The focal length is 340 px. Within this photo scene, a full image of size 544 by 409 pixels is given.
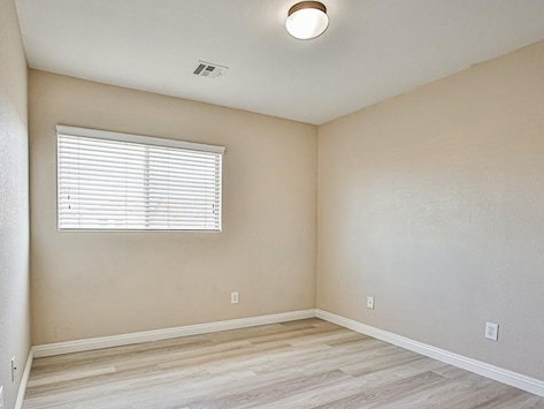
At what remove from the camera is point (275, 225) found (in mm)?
4178

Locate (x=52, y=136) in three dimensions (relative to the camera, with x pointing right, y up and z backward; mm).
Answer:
(-1961, 603, -2901)

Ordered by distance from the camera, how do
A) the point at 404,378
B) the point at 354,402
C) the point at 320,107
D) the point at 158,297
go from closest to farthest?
the point at 354,402 < the point at 404,378 < the point at 158,297 < the point at 320,107

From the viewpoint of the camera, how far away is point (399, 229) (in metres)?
3.51

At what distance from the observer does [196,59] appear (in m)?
2.76

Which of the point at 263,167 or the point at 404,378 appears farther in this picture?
the point at 263,167

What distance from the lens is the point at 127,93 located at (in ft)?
10.7

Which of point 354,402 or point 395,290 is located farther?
point 395,290

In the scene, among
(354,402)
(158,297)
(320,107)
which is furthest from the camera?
(320,107)

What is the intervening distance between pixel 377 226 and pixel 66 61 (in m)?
3.33

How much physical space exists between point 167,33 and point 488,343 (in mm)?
3383

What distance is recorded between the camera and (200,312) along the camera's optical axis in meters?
3.58

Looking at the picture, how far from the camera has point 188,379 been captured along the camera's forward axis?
248 cm

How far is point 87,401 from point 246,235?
7.44 feet

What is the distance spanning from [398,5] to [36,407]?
11.1ft

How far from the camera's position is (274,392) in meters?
2.35

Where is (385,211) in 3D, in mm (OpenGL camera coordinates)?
(1187, -80, -3662)

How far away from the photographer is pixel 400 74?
312 cm

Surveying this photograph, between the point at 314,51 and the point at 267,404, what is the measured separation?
258 cm

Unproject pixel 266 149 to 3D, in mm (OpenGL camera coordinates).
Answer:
(-83, 664, -4149)

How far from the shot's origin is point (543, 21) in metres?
2.39

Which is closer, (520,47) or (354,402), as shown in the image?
(354,402)

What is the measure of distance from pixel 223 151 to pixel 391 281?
7.43 ft
